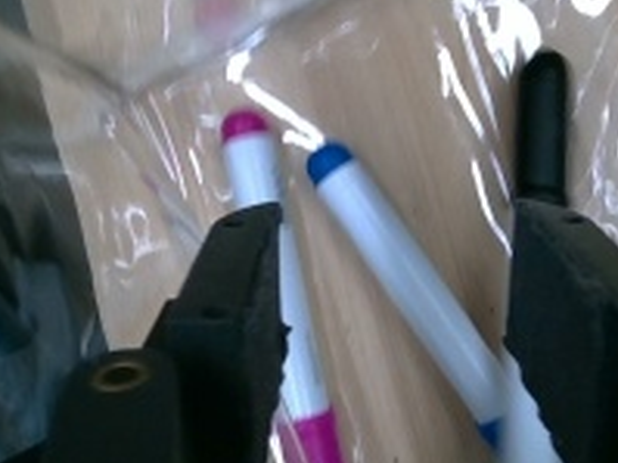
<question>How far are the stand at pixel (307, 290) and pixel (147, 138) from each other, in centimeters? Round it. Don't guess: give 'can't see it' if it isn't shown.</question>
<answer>can't see it</answer>
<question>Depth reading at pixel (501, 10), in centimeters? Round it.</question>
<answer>20 cm.</answer>
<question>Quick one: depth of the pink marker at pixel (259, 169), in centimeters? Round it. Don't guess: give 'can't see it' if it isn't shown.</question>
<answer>20 cm.</answer>
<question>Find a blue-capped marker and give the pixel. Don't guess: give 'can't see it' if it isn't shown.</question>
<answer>(383, 256)</answer>
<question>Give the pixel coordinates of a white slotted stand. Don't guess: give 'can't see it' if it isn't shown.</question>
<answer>can't see it</answer>
